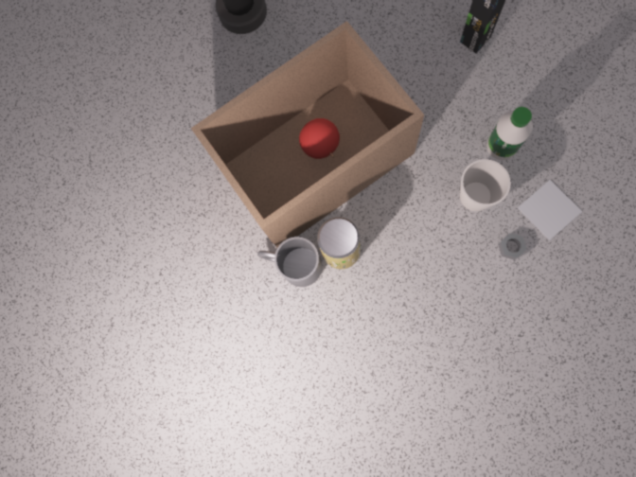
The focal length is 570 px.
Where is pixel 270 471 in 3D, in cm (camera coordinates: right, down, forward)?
(-7.9, 38.4, 93.5)

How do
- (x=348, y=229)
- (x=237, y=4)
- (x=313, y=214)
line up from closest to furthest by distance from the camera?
1. (x=348, y=229)
2. (x=313, y=214)
3. (x=237, y=4)

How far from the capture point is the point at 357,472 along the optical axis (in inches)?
36.39

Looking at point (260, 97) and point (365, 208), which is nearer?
point (260, 97)

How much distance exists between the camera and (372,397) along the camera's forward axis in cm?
94.6

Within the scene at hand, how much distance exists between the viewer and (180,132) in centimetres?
106.9

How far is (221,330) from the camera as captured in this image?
98.8 cm

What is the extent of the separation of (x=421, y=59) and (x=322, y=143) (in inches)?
10.61

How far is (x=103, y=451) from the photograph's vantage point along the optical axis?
962mm

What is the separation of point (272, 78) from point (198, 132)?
0.473ft

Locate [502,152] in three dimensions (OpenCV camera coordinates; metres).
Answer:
(0.317, -0.148, 0.978)

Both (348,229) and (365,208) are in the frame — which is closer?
(348,229)

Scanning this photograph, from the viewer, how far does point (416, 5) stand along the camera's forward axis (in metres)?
1.08

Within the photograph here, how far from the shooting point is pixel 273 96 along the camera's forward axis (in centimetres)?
93.6

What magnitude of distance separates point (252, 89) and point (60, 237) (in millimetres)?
465

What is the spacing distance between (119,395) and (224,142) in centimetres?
47.1

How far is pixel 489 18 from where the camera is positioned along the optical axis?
3.092 feet
